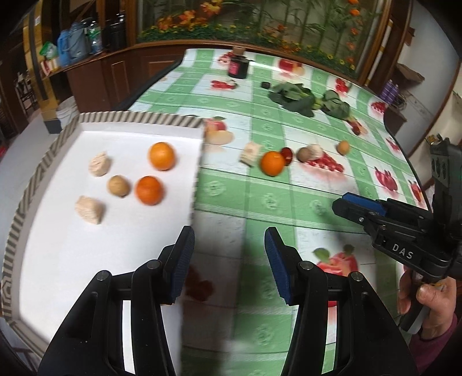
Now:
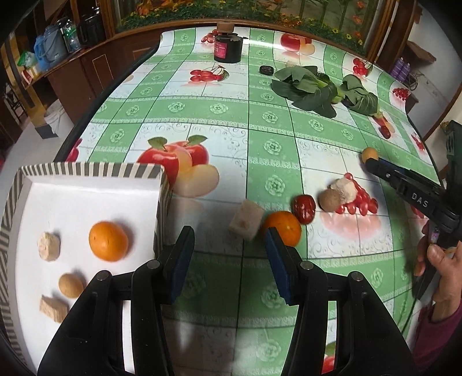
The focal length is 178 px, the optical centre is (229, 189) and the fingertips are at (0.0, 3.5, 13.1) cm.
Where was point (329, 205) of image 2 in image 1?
[303, 156]
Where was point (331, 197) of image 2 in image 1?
[303, 151]
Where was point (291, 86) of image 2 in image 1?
[282, 96]
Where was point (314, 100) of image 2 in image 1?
[298, 105]
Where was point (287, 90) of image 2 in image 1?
[279, 98]
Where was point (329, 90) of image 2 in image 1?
[309, 99]
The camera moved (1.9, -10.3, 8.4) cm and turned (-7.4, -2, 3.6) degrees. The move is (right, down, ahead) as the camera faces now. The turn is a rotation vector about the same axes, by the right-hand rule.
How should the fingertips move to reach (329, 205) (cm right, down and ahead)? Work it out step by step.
Match in image 1: (303, 156)
Lens distortion: too large to triangulate
Depth by eye ≈ 14.8 cm
Right of the camera ≈ 9.5 cm
Down from the camera ≈ 1.5 cm
From the fingertips = (right, down, depth) - fingertips = (9.5, 1.5, 14.8) - (0.0, 3.5, 13.1) = (9.5, -2.0, 1.7) cm
Between the fingers? no
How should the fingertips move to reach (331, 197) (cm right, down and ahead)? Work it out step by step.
Match in image 1: (303, 151)
Lens distortion: too large to triangulate
Depth by eye ≈ 14.6 cm
Right of the camera ≈ 9.5 cm
Down from the camera ≈ 0.8 cm
From the fingertips = (right, down, depth) - fingertips = (9.5, 0.8, 14.6) - (0.0, 3.5, 13.1) = (9.5, -2.7, 1.5) cm
Between the fingers? no
